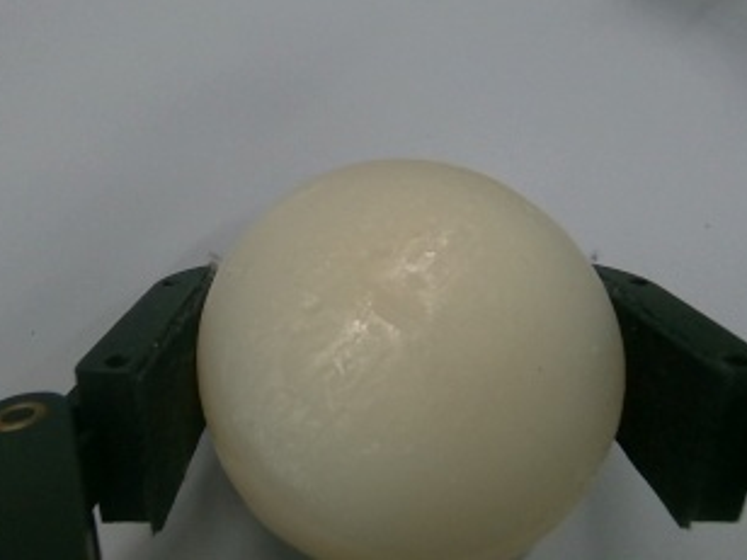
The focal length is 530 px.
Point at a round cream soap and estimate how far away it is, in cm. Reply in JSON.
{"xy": [411, 355], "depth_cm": 6.7}
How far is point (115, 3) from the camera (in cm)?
15.6
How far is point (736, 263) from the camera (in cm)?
12.6
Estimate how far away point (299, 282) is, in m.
0.074
